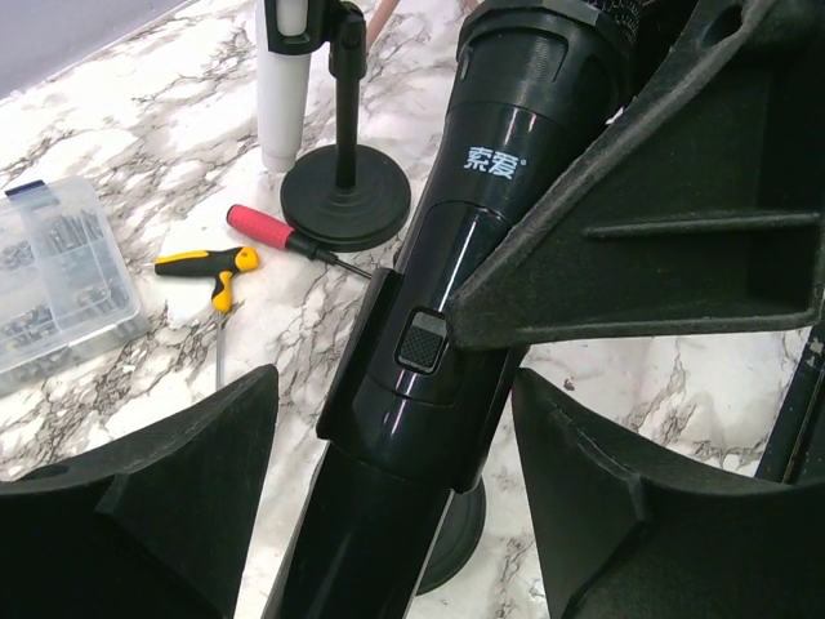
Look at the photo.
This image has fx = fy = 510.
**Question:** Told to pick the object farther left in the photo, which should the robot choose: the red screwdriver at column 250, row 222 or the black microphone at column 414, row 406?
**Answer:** the red screwdriver

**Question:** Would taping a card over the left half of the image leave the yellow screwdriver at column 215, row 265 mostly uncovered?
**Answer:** no

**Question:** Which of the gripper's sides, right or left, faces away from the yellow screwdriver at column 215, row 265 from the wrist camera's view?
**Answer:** right

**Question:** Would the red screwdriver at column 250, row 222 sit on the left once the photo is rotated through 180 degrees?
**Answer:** no

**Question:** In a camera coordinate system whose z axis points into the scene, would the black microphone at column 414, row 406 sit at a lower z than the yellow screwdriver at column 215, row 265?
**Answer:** yes

